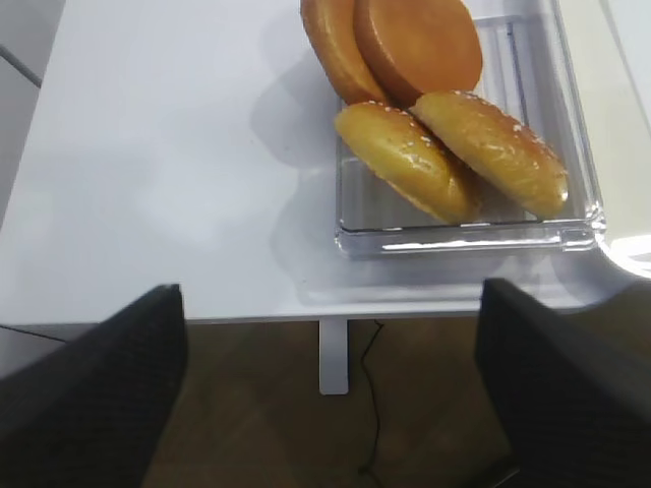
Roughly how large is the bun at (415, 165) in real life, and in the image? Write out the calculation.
Actual size ≈ 8.5 cm
Edge pixels: (351, 106), (474, 220)
Size in pixels = √((474 - 351)² + (220 - 106)²) = 168 px
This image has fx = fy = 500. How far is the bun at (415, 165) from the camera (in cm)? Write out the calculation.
Distance from the camera = focal length × actual size / size in pixels = 500 × 8.5 / 168 = 25.3 cm
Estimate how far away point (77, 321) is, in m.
0.33
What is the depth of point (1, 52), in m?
0.39
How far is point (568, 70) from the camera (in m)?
0.31
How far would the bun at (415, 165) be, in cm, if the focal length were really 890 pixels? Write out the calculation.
Distance from the camera = focal length × actual size / size in pixels = 890 × 8.5 / 168 = 45.0 cm
